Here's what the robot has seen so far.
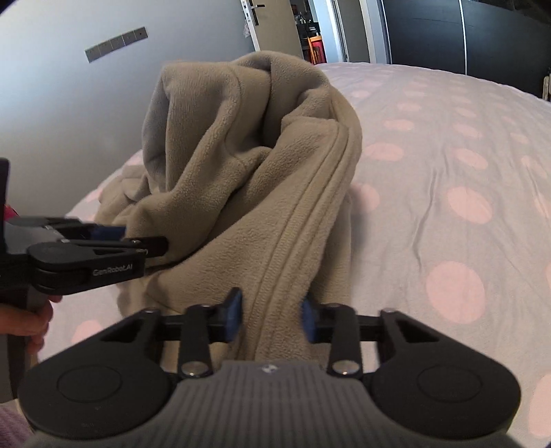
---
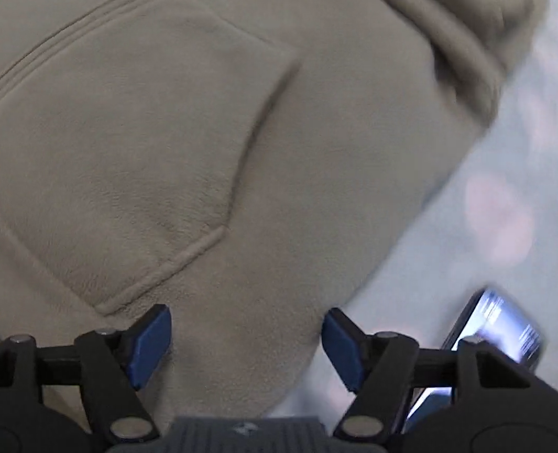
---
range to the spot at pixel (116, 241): 18.6 cm
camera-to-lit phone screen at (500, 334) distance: 21.7 cm
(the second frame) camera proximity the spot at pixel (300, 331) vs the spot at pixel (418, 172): the spot at pixel (300, 331)
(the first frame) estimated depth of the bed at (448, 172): 37.1 cm
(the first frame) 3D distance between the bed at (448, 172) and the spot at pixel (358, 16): 378.2 cm
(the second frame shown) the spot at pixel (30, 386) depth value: 6.3 cm
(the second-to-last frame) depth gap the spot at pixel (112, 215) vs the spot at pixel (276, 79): 13.6 cm
